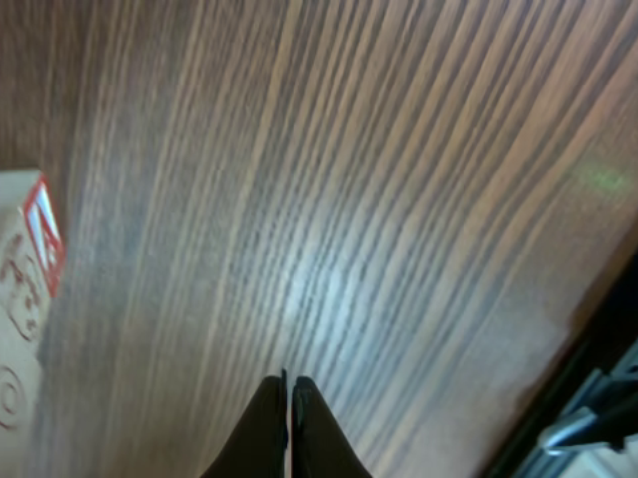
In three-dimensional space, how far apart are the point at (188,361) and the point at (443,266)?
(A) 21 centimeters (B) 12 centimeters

B

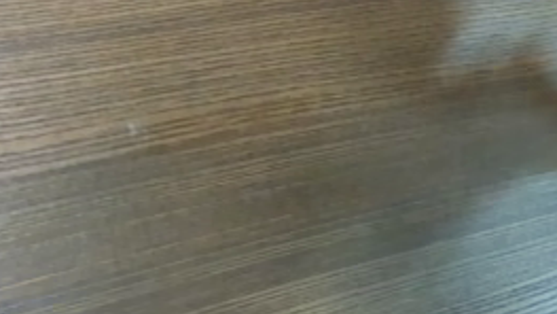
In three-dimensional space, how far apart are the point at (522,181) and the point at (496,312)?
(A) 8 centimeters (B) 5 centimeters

A

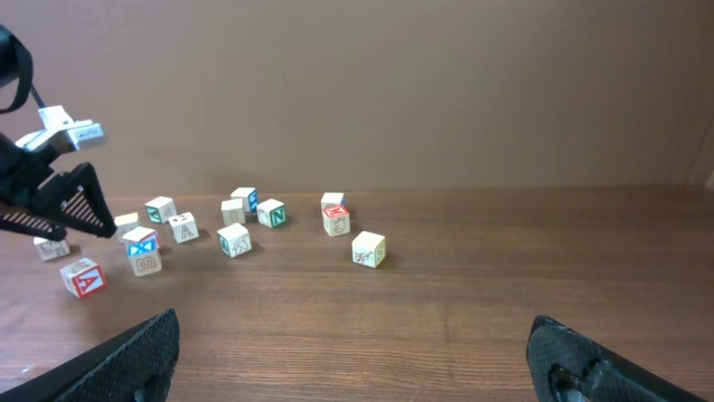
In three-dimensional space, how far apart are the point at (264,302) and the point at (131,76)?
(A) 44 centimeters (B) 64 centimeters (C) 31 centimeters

A

